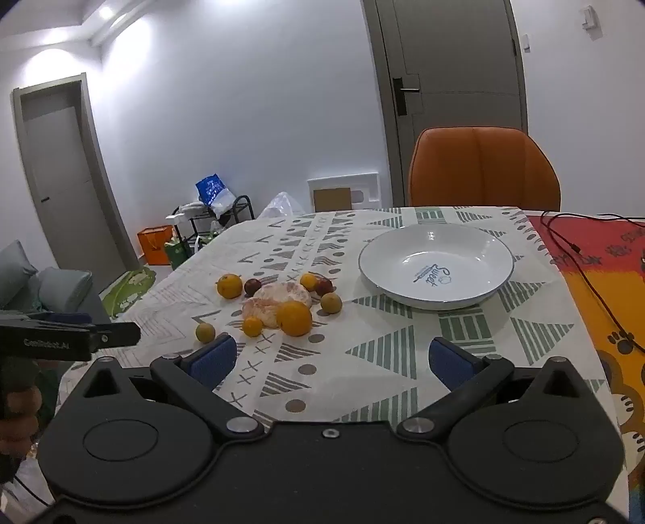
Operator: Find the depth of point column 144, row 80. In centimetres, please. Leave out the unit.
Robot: 175.7
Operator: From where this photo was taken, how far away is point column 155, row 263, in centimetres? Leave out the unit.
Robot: 245.5
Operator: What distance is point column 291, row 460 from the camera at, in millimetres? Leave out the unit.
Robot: 46
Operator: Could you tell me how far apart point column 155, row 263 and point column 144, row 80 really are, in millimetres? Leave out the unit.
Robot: 1656
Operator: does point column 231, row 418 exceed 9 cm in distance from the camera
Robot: Nope.
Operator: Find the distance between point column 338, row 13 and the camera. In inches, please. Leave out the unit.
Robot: 51.9
